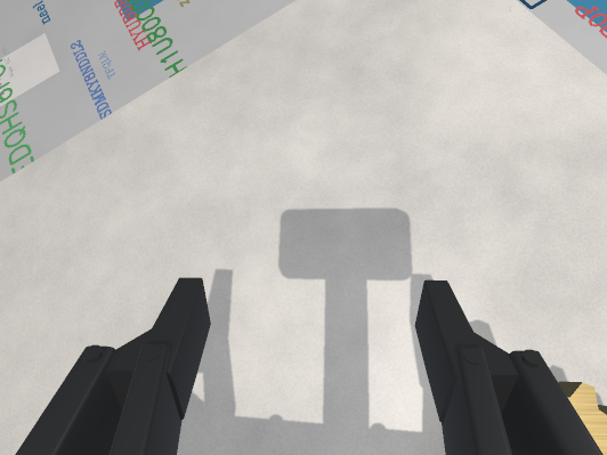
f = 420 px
Pixel x=203, y=208 has a depth from the camera of 7.6 inches.
Between pixel x=605, y=230 and pixel x=197, y=72, the lens is nearest to pixel x=605, y=230.
The depth of pixel x=166, y=217 is 7.7 inches.
